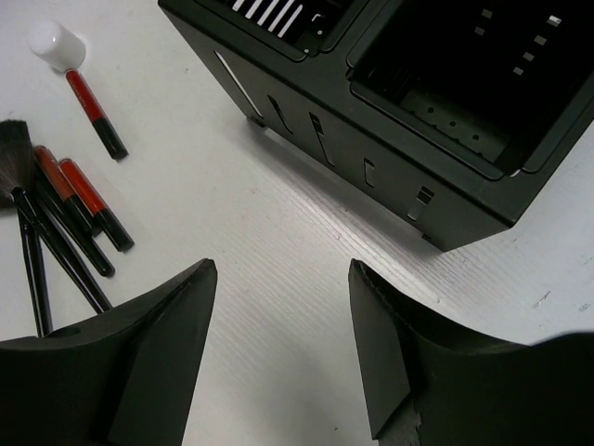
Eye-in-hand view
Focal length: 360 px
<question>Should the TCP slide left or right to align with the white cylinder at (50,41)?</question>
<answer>Left.</answer>
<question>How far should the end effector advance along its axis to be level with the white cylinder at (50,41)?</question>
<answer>~0.243 metres.</answer>
